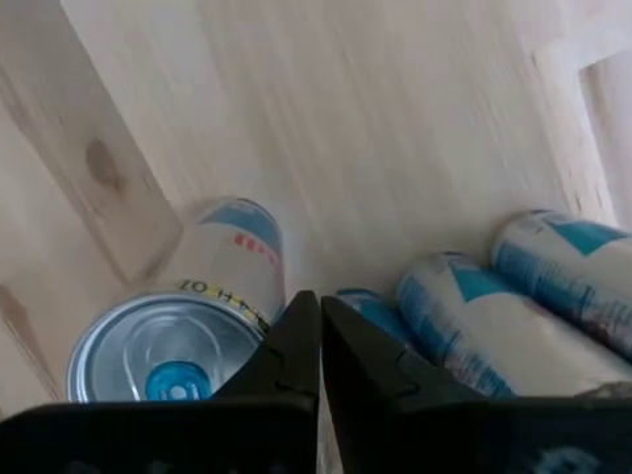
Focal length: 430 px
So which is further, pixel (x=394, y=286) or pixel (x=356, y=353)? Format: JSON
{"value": "pixel (x=394, y=286)"}

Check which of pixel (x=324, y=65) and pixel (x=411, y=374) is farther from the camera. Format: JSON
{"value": "pixel (x=324, y=65)"}

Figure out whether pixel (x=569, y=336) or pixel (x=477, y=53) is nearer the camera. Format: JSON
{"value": "pixel (x=569, y=336)"}

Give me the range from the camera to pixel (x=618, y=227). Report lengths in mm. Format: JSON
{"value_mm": 297}

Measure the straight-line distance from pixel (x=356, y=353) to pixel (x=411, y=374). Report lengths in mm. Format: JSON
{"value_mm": 10}

